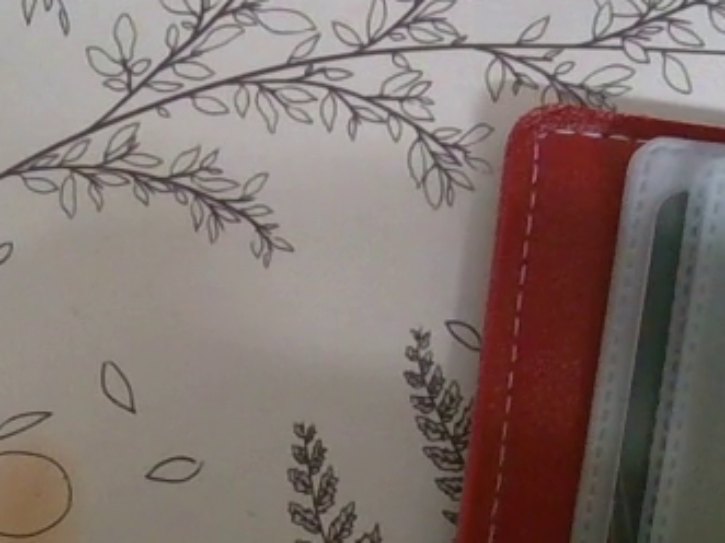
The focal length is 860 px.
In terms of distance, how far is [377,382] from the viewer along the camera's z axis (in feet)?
0.340

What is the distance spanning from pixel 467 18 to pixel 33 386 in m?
0.070

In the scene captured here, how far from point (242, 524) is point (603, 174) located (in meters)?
0.059

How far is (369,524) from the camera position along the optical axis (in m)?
0.103

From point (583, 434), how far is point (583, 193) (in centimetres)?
2.7

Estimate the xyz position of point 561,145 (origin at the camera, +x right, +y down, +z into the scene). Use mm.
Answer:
(23, -14, 100)

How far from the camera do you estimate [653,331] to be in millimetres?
95

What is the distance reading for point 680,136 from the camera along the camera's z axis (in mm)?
102

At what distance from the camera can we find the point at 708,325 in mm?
93

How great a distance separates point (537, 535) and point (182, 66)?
7.0 cm

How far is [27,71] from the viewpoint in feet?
0.345

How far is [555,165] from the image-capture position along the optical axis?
0.326ft

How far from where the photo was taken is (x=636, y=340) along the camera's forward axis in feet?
0.313

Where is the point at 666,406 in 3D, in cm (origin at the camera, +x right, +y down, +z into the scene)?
(3.3, 1.5, 9.5)

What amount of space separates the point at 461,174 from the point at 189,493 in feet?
0.168

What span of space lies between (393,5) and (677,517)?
6.8 centimetres

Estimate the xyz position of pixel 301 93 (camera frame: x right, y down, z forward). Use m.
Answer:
(-0.008, -0.022, 0.106)

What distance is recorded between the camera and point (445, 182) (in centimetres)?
10.5
